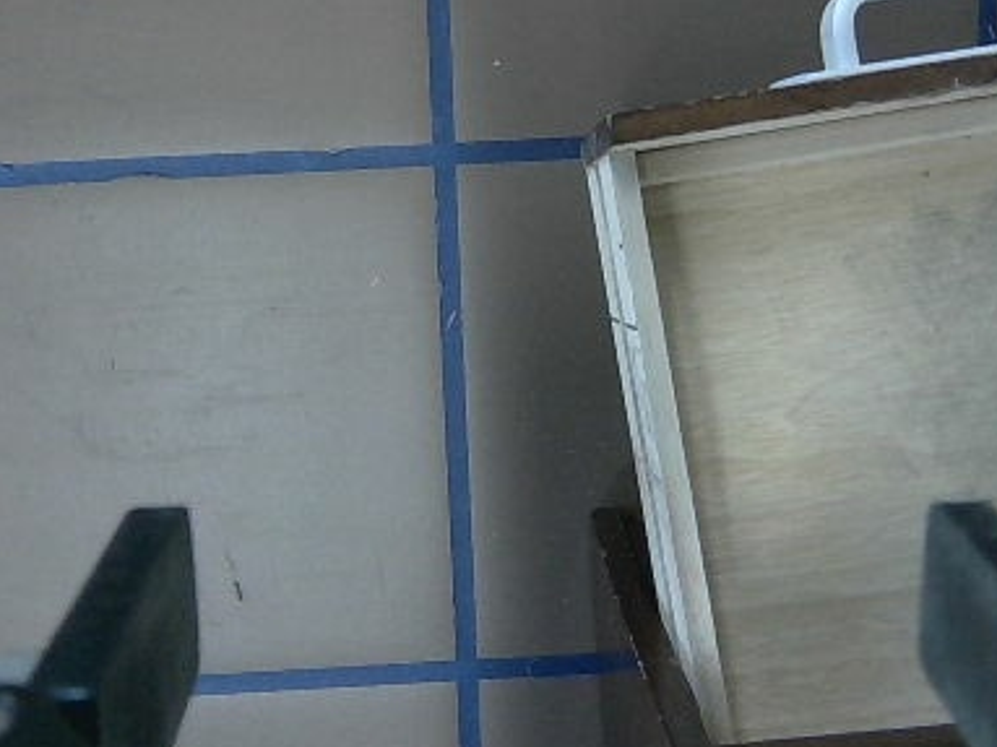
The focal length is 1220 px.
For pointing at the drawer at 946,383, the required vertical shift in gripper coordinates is down.
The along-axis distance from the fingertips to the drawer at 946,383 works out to 26.3 centimeters.
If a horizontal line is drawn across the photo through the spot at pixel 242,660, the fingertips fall above it.
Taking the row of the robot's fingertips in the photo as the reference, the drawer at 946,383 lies above it.
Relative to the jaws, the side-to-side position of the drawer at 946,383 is 15.0 centimeters right.
